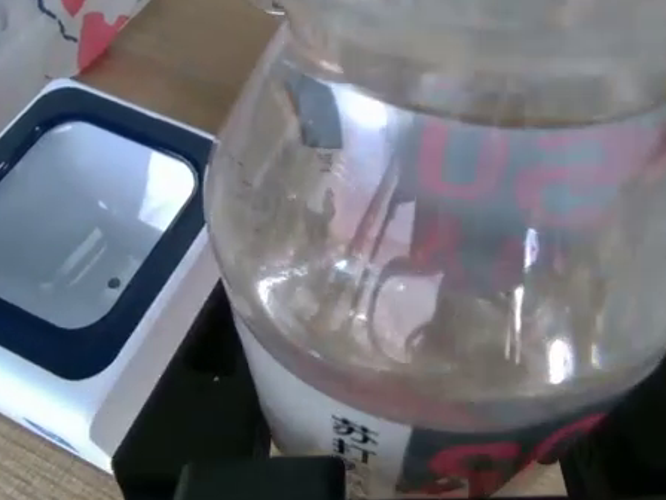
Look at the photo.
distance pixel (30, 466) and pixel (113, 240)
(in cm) 9.0
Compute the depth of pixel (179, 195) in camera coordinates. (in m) 0.169
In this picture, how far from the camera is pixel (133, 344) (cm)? 14.4
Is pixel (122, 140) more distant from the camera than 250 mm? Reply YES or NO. NO
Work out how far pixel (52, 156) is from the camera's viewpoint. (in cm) 17.7
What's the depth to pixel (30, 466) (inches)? 7.0
